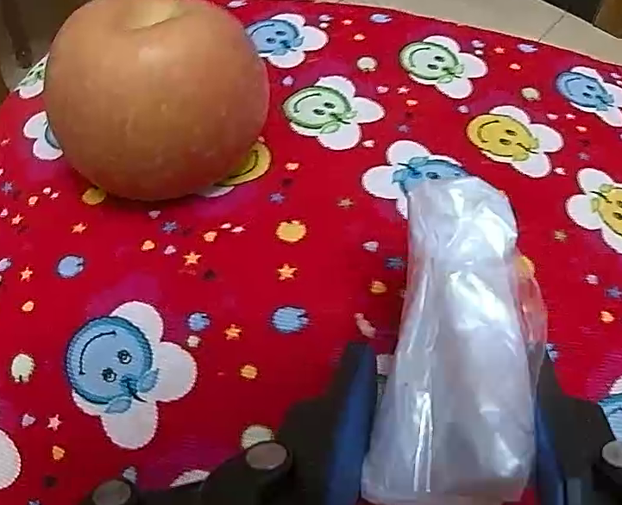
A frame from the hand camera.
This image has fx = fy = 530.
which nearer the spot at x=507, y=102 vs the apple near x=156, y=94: apple near x=156, y=94
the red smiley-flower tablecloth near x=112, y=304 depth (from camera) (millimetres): 150
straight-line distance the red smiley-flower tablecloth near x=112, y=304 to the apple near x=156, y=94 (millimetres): 61
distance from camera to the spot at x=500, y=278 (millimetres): 104
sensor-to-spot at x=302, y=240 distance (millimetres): 165
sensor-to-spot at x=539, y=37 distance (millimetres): 1250
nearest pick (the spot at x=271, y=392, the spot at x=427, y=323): spot at x=427, y=323
